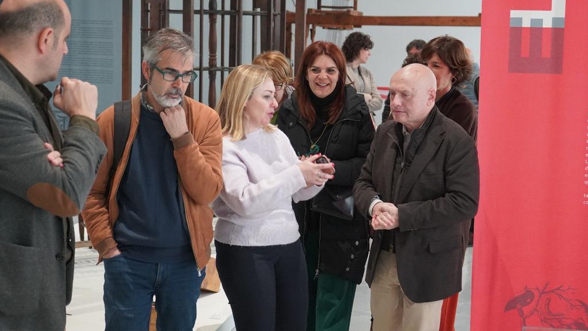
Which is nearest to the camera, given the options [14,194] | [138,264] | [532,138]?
[14,194]

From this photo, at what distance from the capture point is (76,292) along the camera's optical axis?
4903 millimetres

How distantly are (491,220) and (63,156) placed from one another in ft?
6.44

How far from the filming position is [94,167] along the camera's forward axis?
1847 millimetres

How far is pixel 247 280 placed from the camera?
8.64 ft

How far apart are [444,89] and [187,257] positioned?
169 cm

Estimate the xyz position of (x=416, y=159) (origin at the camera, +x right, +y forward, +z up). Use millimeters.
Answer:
(497, 2796, 26)

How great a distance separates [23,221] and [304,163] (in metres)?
1.18

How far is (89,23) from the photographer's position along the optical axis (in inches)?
224

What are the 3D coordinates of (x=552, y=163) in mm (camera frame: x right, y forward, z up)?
(1117, 2969, 10)

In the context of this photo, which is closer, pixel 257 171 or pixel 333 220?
pixel 257 171

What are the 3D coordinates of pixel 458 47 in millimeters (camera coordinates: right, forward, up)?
(835, 3499, 600)

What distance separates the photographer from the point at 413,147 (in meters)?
2.81

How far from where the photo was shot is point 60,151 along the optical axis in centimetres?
188

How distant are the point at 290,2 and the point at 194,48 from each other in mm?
8723

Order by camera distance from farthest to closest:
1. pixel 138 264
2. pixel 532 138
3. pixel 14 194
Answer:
pixel 532 138, pixel 138 264, pixel 14 194

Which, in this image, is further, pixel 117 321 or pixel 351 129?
pixel 351 129

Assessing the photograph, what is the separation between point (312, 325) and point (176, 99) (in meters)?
1.50

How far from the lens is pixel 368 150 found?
3239mm

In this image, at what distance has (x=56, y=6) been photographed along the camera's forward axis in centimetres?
181

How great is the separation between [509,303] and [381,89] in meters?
7.22

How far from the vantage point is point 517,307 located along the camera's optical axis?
308 cm

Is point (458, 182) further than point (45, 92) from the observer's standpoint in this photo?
Yes
